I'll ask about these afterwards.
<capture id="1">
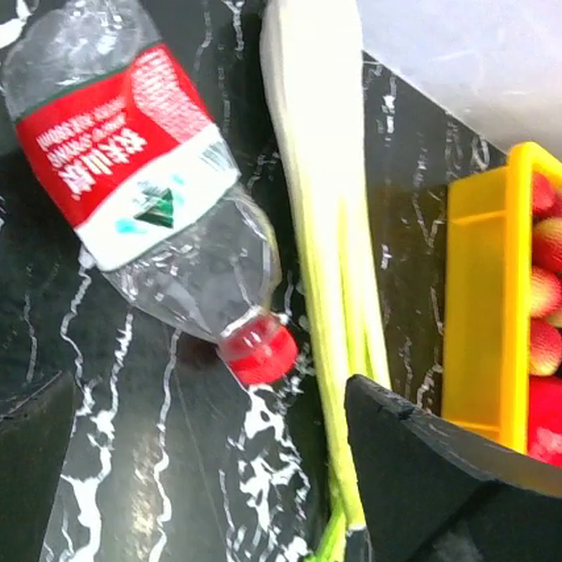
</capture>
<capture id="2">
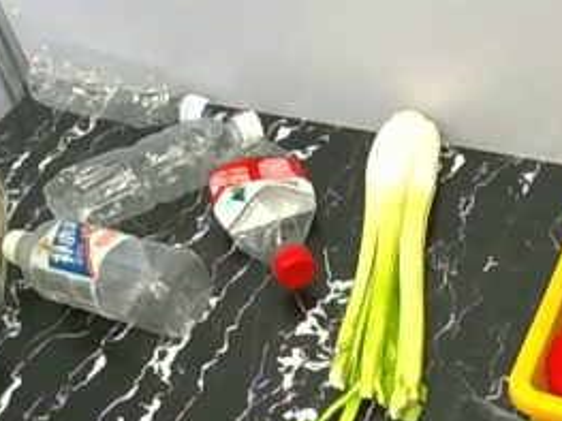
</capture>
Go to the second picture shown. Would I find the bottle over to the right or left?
left

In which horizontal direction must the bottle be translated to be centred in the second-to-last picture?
right

